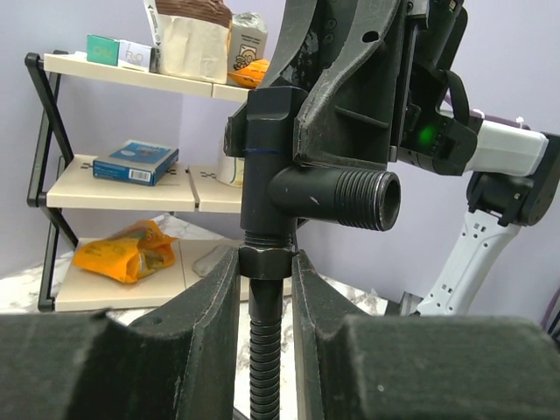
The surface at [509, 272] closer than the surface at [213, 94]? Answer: no
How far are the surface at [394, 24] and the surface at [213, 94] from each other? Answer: 42.3 cm
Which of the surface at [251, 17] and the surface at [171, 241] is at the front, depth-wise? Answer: the surface at [251, 17]
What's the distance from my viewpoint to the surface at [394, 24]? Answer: 17.2 cm
